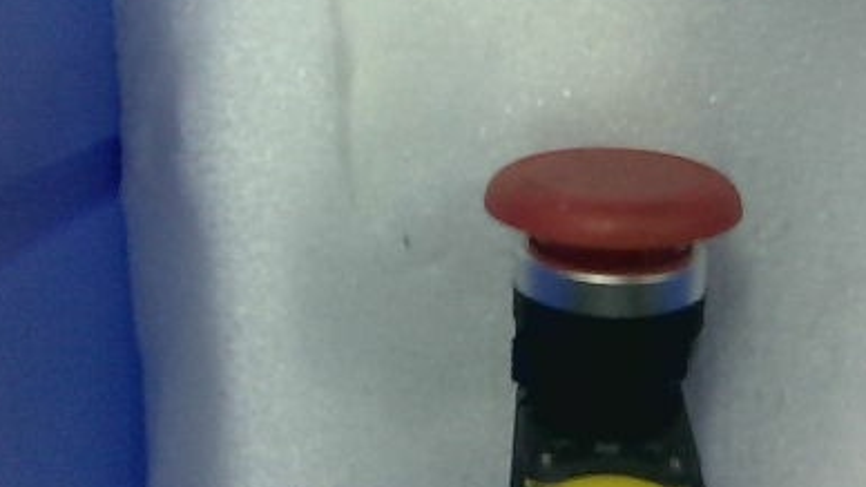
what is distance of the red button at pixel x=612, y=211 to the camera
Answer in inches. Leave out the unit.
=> 5.5
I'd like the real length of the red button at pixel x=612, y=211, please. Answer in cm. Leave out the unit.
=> 3.6
